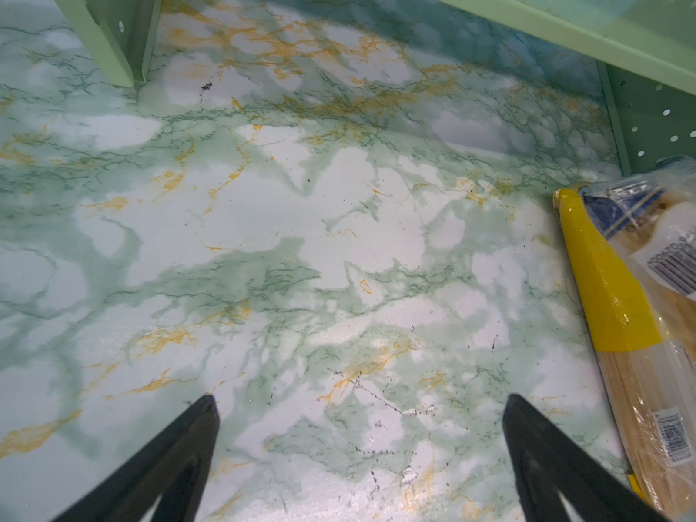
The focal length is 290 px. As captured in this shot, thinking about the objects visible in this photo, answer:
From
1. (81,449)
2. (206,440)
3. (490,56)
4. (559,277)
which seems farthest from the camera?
(490,56)

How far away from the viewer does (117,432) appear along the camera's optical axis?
0.541 feet

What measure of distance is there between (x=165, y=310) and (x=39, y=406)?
66 millimetres

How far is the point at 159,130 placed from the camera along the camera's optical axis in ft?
0.64

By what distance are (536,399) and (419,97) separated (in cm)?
26.3

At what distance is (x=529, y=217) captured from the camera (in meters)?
0.27

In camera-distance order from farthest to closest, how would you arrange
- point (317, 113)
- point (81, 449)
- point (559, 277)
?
1. point (559, 277)
2. point (317, 113)
3. point (81, 449)

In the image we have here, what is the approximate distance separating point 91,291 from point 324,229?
14.0cm

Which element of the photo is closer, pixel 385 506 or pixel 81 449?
pixel 81 449

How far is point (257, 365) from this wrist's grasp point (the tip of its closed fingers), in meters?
0.11

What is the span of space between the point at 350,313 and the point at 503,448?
15.1 cm

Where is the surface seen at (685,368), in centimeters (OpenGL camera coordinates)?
(28.9, -8.7, -24.4)

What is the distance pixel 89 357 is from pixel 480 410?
0.829 feet

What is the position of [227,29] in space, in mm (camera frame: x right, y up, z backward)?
(-93, 167, -219)

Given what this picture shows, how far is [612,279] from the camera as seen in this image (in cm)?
24.7

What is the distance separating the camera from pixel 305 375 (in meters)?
0.20

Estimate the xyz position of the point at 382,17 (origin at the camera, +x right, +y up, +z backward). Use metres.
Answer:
(0.033, 0.217, -0.264)

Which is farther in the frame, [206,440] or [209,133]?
[209,133]

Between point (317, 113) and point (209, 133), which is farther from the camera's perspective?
point (317, 113)

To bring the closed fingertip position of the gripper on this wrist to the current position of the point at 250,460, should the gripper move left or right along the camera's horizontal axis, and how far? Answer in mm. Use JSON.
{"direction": "left", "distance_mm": 59}

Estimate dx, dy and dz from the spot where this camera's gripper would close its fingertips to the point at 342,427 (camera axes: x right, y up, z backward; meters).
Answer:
(-0.006, -0.055, -0.099)

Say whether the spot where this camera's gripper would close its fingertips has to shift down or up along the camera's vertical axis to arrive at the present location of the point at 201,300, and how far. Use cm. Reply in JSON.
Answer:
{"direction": "up", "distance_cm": 2.3}

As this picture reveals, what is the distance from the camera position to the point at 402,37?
0.876 feet

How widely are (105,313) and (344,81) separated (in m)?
0.23

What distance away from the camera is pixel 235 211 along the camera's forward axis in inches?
7.86

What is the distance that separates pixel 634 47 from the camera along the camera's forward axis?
15.0 centimetres

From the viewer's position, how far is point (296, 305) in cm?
20.0
